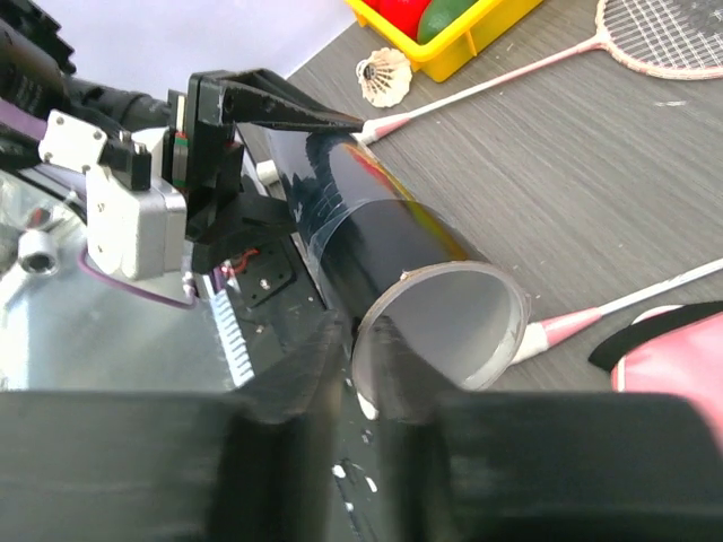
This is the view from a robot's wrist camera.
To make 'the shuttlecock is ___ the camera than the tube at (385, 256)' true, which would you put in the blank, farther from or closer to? farther from
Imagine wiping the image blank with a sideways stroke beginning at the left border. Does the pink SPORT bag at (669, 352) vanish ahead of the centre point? no
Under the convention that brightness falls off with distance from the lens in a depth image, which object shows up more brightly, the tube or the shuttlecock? the tube
